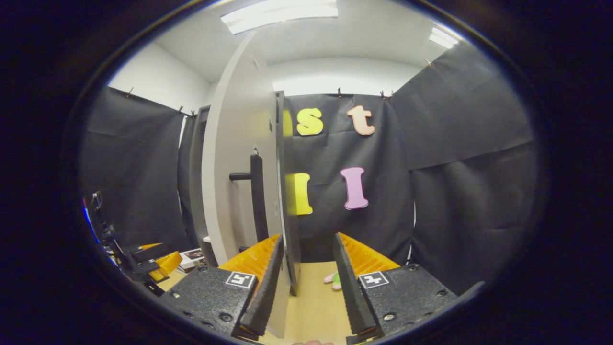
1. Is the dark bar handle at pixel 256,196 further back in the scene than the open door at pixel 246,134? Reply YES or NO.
NO.
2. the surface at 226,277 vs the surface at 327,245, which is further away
The surface at 327,245.
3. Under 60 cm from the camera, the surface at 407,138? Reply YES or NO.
NO.
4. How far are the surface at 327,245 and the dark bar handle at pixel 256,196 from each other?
91.5 cm.
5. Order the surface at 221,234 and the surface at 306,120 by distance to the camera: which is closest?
The surface at 221,234.
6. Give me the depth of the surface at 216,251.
10.8 cm.
